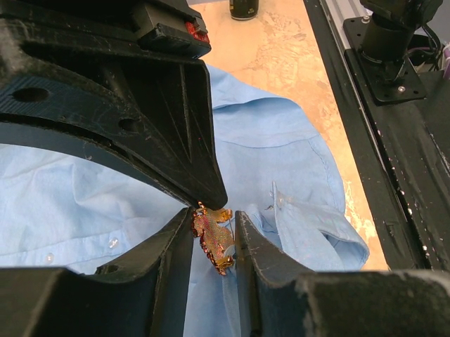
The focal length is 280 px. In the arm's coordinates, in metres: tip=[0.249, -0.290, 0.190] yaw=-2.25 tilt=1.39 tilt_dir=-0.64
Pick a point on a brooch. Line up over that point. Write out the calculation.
Brooch: pixel (216, 238)
Spot straight below the gripper: (216, 219)
Offset right in the picture ≈ 0.001 m
Offset up in the picture ≈ -0.012 m
Picture right, in the arm's axes = (cos(yaw), sin(yaw)) = (cos(-2.25), sin(-2.25)) = (-0.628, -0.778)
Picture up, in the arm's axes = (-sin(yaw), cos(yaw)) = (0.778, -0.628)
Move = offset right × picture right + offset up × picture up = 0.001 × (-0.628, -0.778) + (-0.012) × (0.778, -0.628) = (-0.010, 0.007) m
New position = tip + move = (0.249, -0.290) + (-0.010, 0.007) = (0.239, -0.283) m
Length of the move = √((-0.010)² + 0.007²) = 0.012 m
Lined up before moving (within 0.02 m)? 0.012 < 0.02, so yes
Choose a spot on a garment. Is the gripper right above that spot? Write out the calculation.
Garment: pixel (74, 213)
Spot straight below the gripper: (216, 219)
Offset right in the picture ≈ -0.218 m
Offset up in the picture ≈ 0.079 m
Picture right, in the arm's axes = (cos(yaw), sin(yaw)) = (cos(-2.25), sin(-2.25)) = (-0.628, -0.778)
Picture up, in the arm's axes = (-sin(yaw), cos(yaw)) = (0.778, -0.628)
Move = offset right × picture right + offset up × picture up = -0.218 × (-0.628, -0.778) + 0.079 × (0.778, -0.628) = (0.198, 0.120) m
New position = tip + move = (0.249, -0.290) + (0.198, 0.120) = (0.447, -0.170) m
Length of the move = √(0.198² + 0.120²) = 0.232 m
Lined up (within 0.02 m)? 0.232 ≥ 0.02, so no
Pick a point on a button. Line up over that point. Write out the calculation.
Button: pixel (114, 241)
Spot straight below the gripper: (216, 219)
Offset right in the picture ≈ -0.157 m
Offset up in the picture ≈ 0.042 m (as if seen from straight overhead; perspective puts the point's pixel below the landing spot)
Picture right, in the arm's axes = (cos(yaw), sin(yaw)) = (cos(-2.25), sin(-2.25)) = (-0.628, -0.778)
Picture up, in the arm's axes = (-sin(yaw), cos(yaw)) = (0.778, -0.628)
Move = offset right × picture right + offset up × picture up = -0.157 × (-0.628, -0.778) + 0.042 × (0.778, -0.628) = (0.131, 0.096) m
New position = tip + move = (0.249, -0.290) + (0.131, 0.096) = (0.380, -0.194) m
Length of the move = √(0.131² + 0.096²) = 0.162 m
Lined up before moving (within 0.02 m)? 0.162 ≥ 0.02, so no
